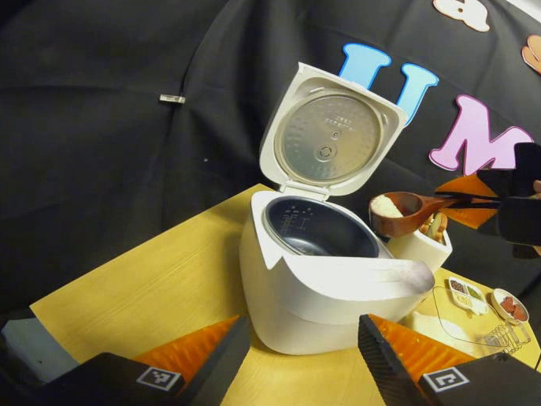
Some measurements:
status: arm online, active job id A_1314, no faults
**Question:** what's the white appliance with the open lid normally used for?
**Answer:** Cooking rice

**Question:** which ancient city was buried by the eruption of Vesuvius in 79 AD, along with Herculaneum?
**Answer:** Pompeii was buried by that eruption.

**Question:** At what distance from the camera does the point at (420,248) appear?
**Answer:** around 47.3 cm

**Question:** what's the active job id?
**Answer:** The active job id is A_1314.

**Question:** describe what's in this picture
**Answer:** An open white rice cooker sits on a light wood table while a gripper at the right holds a wooden spoon with something white in it, with a black cloth and colorful letters behind.

